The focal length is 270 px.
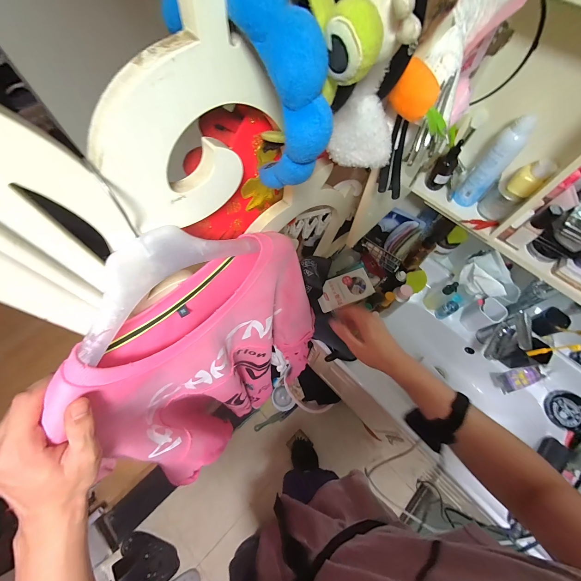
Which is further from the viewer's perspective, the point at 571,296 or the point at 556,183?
the point at 571,296

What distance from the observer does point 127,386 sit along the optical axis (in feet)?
0.946

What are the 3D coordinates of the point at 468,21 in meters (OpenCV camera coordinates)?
(0.181, -0.273, 0.272)

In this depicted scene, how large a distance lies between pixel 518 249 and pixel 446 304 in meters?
0.284

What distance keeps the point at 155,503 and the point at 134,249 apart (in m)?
1.555

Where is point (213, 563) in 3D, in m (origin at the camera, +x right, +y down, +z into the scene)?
(-0.345, 1.224, 1.204)

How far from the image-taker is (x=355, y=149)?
30.7 centimetres

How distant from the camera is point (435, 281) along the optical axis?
94.8cm

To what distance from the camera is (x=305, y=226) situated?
1.960 ft

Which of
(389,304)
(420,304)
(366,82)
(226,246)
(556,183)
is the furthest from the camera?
(420,304)

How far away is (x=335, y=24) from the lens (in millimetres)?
163

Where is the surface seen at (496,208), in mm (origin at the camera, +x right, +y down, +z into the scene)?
(465, -186, 604)

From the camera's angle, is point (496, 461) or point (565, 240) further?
point (565, 240)

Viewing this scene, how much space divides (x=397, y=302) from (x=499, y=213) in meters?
0.315

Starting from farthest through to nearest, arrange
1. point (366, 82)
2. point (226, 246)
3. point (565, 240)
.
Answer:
1. point (565, 240)
2. point (226, 246)
3. point (366, 82)

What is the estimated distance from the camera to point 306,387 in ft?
4.303

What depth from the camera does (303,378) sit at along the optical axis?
130.6cm

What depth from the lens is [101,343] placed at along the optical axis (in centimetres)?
24.5

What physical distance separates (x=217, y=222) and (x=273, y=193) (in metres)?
0.095

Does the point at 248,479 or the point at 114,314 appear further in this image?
the point at 248,479

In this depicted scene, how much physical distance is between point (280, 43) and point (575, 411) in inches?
45.75

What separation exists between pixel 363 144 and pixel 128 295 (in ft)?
0.949

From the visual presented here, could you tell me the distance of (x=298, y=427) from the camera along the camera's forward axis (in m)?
1.467
